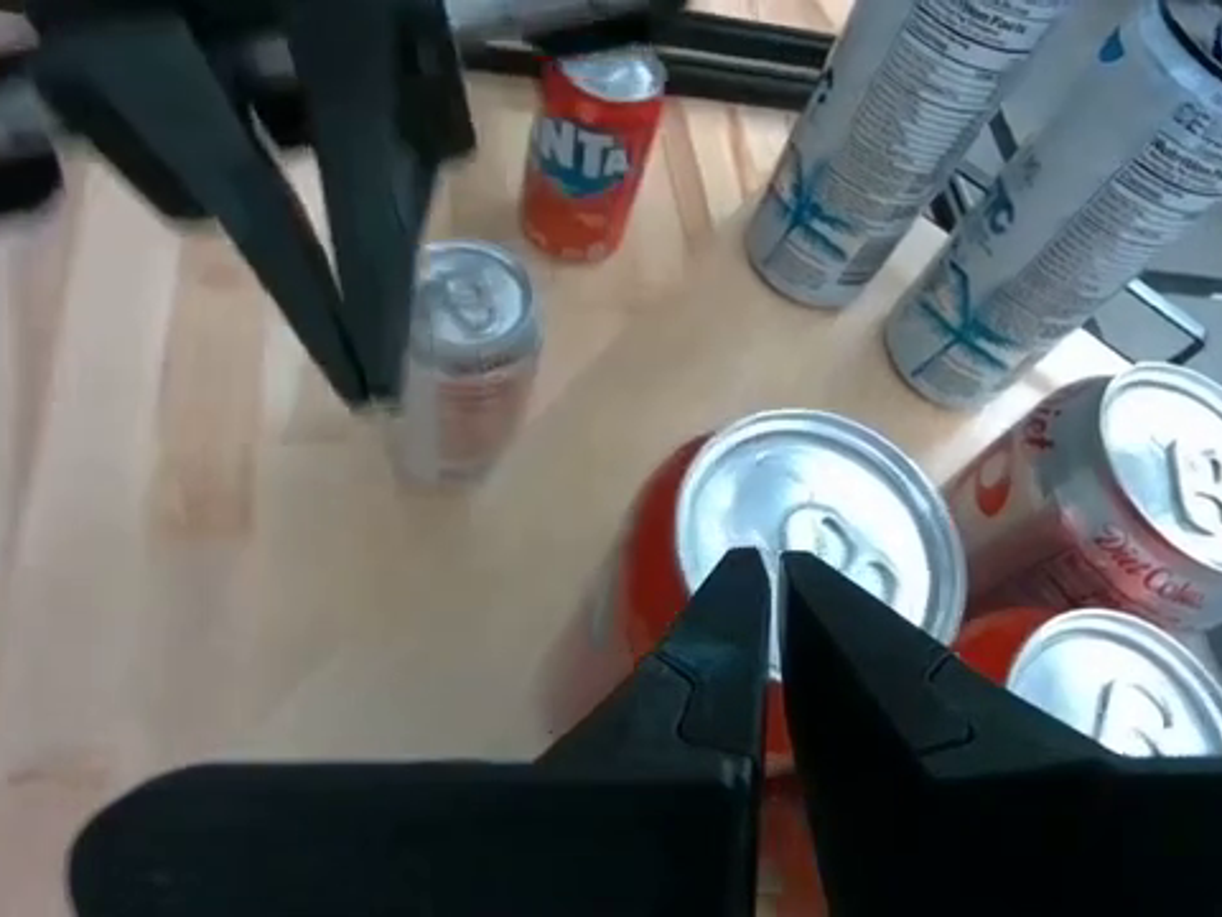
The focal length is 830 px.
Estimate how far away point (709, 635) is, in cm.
7.9
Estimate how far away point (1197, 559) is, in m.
0.169
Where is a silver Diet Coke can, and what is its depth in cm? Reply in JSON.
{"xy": [474, 317], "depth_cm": 31.8}
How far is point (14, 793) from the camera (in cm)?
30.2
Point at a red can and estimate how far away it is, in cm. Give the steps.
Position in the image: (599, 87)
Edge pixels: (530, 141), (646, 161)
Apparent size = sqrt((646 - 530)^2 + (161 - 141)^2) = 118 px
Real size: about 6.1 cm
Distance = focal length * real size / apparent size = 830 * 6.1 / 118 = 42.9 cm
